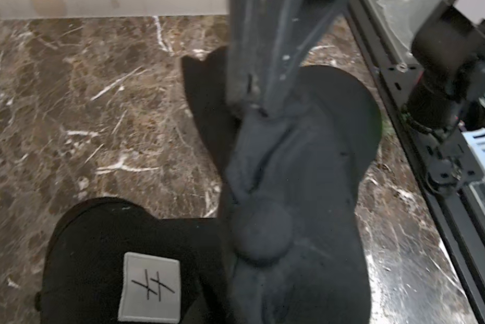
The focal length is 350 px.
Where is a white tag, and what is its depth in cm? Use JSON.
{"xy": [150, 288], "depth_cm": 27.6}
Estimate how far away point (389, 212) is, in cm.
40.2
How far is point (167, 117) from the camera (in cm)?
46.1
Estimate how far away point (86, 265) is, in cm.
27.0
